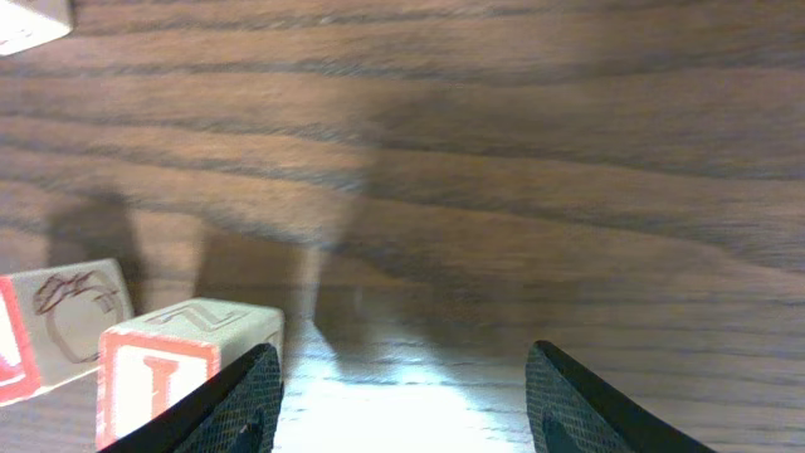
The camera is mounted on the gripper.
[request] Gripper aimed at the cube @ column 29, row 24, within 5 centimetres?
[reply] No
[request] Please report the distance between the fingertips and the block @ column 166, row 350. Give it in cm. Answer in a sentence.
[reply] The gap from the gripper tips to the block @ column 166, row 350 is around 5.1 centimetres.
[request] Moving forward 10 centimetres along where it's aimed, does the hand stay short of the cube @ column 29, row 24?
[reply] No
